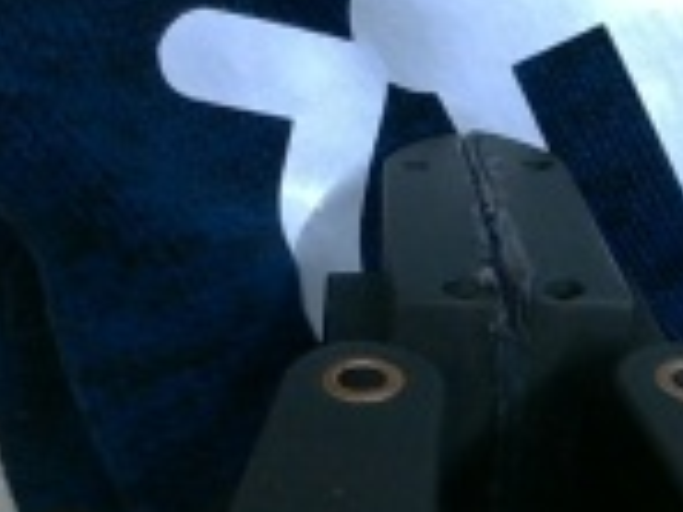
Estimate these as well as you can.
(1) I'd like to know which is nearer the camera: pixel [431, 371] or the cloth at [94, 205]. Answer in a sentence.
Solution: Of pixel [431, 371] and the cloth at [94, 205], the camera is closer to pixel [431, 371].
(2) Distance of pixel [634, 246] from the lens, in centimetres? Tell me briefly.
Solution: The depth of pixel [634, 246] is 10.7 cm.
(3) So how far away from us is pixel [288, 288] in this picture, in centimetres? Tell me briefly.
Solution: The distance between the lens and pixel [288, 288] is 9.7 cm.
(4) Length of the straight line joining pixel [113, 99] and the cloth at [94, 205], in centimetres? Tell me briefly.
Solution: From pixel [113, 99] to the cloth at [94, 205] it is 1.1 cm.
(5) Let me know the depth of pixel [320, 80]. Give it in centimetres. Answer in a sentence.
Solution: Relative to the camera, pixel [320, 80] sits at a depth of 10.8 cm.
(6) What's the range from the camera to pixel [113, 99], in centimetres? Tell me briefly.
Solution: The photo places pixel [113, 99] at a depth of 9.7 cm.
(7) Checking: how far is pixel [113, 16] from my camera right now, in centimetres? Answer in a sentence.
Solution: The estimated depth of pixel [113, 16] from the camera is 9.9 cm.
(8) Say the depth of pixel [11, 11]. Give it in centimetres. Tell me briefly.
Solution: The depth at pixel [11, 11] is 9.6 cm.
